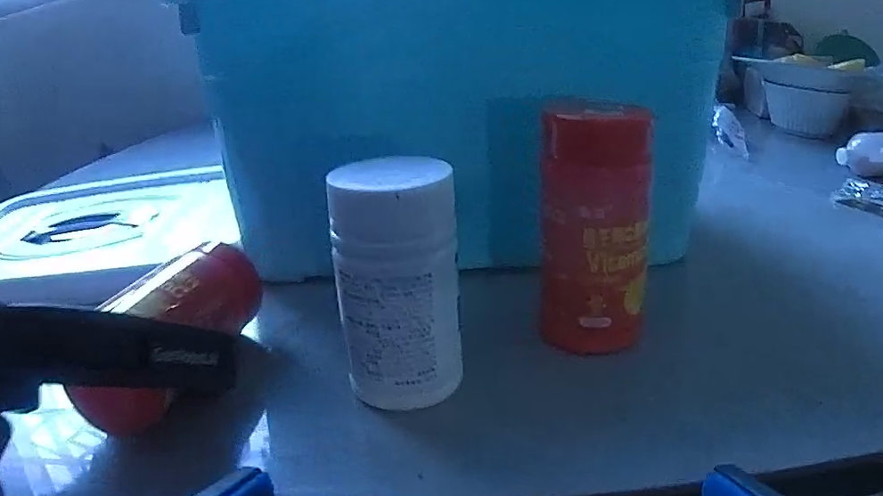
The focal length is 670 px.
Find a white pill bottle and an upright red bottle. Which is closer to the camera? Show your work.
White pill bottle: pixel (396, 283), depth ~ 23.9 cm
Upright red bottle: pixel (596, 225), depth ~ 27.3 cm
Depths: 23.9 < 27.3
Closer: white pill bottle
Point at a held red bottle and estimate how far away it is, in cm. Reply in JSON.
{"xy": [209, 288], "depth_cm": 27.5}
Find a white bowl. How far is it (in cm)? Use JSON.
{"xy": [804, 104], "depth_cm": 71.5}
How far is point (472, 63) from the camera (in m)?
0.31
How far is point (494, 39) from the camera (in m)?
0.30
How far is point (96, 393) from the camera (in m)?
0.21
